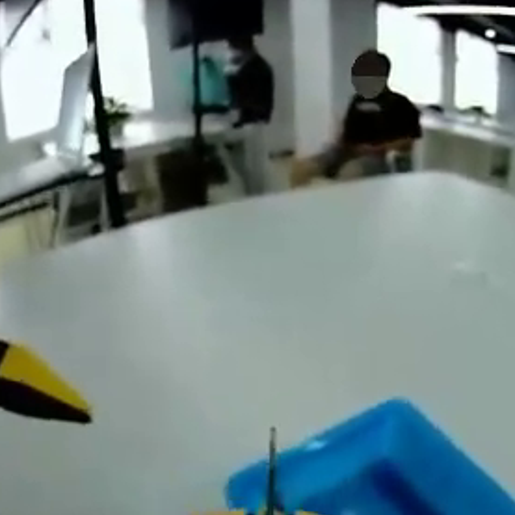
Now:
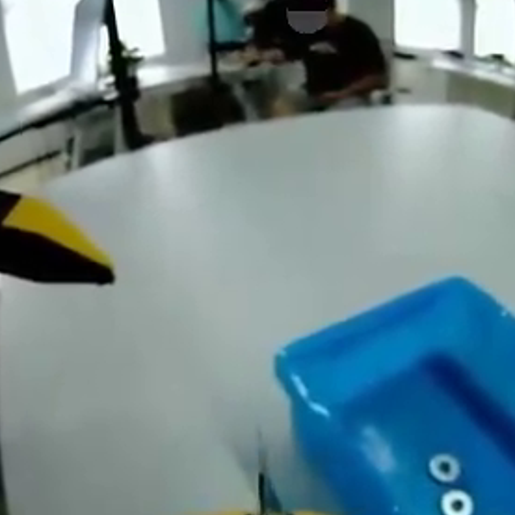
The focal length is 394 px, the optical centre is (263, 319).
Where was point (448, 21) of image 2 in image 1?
[430, 75]
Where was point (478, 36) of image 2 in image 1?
[458, 88]
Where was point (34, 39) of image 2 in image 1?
[27, 88]
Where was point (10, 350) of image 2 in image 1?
[2, 441]
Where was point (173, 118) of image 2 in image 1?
[159, 173]
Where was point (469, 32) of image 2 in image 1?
[449, 85]
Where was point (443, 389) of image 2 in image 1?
[388, 495]
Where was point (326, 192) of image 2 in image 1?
[296, 286]
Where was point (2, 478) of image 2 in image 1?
out of view
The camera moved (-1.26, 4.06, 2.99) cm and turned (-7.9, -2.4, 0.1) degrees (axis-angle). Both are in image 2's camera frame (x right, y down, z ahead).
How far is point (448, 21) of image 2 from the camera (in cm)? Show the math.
Match in image 1: (430, 75)
Lens distortion: too large to triangulate
Depth by eye ≈ 342.2 cm
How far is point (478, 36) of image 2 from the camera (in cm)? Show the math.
Match in image 1: (458, 88)
Lens distortion: too large to triangulate
Depth by eye ≈ 362.1 cm
